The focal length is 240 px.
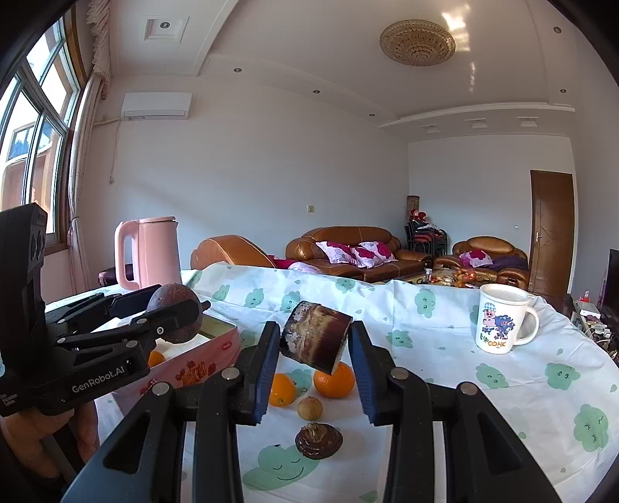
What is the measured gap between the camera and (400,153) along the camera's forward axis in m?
4.28

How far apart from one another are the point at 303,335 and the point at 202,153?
2771mm

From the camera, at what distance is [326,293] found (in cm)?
50.2

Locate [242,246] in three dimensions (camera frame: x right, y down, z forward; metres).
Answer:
(-0.474, -0.137, 1.557)

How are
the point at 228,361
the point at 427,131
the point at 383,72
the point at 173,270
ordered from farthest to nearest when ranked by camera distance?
the point at 427,131, the point at 383,72, the point at 173,270, the point at 228,361

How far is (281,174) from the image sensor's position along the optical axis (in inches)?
112.42

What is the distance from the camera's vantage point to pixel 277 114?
105.16 inches

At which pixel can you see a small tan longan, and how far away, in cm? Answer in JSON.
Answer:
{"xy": [309, 408], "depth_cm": 19.7}

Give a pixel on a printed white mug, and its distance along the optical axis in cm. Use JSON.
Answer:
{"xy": [502, 323], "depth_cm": 26.7}

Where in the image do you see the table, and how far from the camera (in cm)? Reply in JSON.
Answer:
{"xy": [451, 358], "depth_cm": 29.3}

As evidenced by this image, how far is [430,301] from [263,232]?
2.59m

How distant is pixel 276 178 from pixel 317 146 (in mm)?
864

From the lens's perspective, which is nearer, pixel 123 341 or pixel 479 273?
pixel 123 341

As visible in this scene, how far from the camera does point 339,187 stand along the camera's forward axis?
11.276ft

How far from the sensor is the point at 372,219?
12.884 ft

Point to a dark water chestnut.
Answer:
(318, 442)

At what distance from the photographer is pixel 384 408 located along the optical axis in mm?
61

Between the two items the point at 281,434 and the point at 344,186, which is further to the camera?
the point at 344,186

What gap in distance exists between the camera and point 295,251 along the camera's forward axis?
2.85 m

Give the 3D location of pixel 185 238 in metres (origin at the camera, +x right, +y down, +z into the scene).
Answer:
(-1.370, -0.302, 2.284)

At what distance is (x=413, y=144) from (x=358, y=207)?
2.29m
